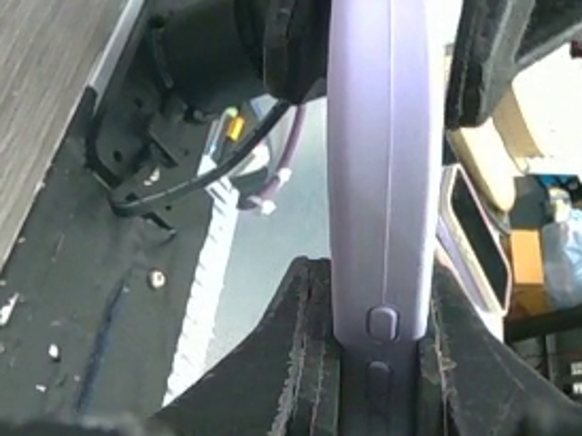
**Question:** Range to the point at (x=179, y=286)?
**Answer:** Close to 18 in.

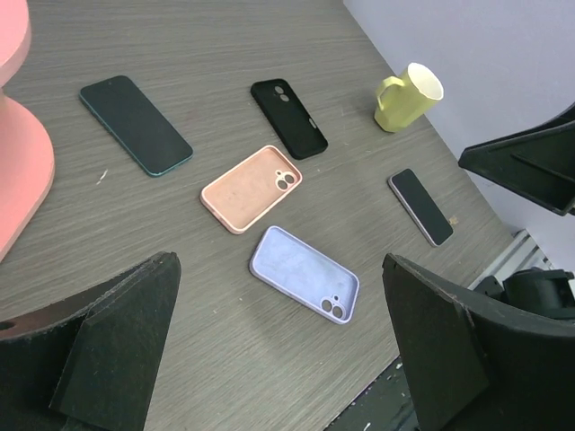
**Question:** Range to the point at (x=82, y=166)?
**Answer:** Close to 16 in.

